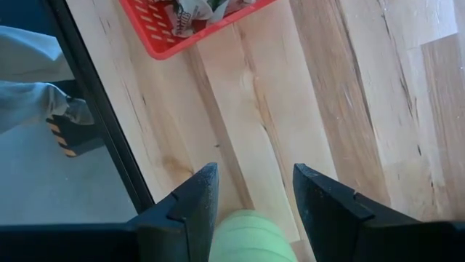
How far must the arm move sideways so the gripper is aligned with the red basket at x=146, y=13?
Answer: left 7.6 centimetres
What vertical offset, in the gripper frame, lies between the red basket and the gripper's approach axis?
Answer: up 7.6 centimetres
